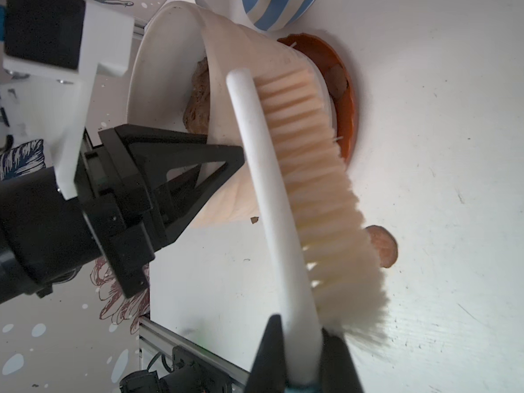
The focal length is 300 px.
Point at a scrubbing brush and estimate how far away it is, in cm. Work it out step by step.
Position in the image: (307, 254)
Edge pixels: (264, 229), (357, 210)
Size in the image = sqrt((357 - 264)^2 + (229 - 210)^2) = 95 px
True size ≈ 2.9 cm
Depth = focal length * true size / size in the image = 300 * 2.9 / 95 = 9.2 cm
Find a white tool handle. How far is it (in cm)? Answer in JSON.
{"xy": [301, 325], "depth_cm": 7.6}
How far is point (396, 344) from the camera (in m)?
0.301
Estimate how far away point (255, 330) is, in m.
0.450
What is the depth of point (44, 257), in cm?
15.3
